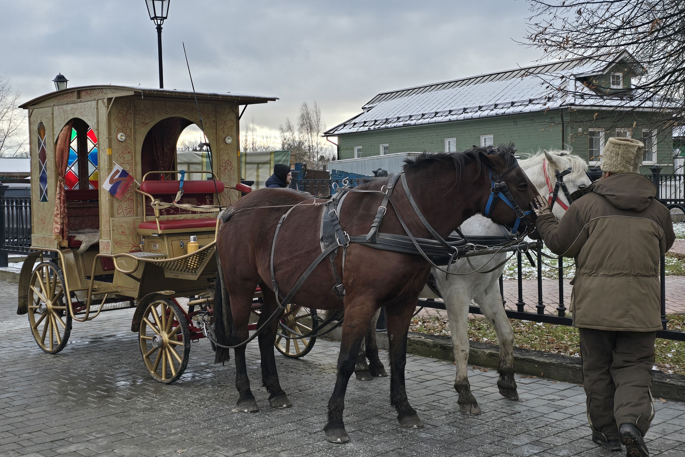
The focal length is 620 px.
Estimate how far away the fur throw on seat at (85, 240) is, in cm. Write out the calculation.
Endpoints: (68, 234), (99, 234)
Physical size ≈ 35.0 cm
Size in pixels = 99 - 68 = 31 px
Distance = focal length · physical size / size in pixels = 620 · 35.0 / 31 = 700.0 cm
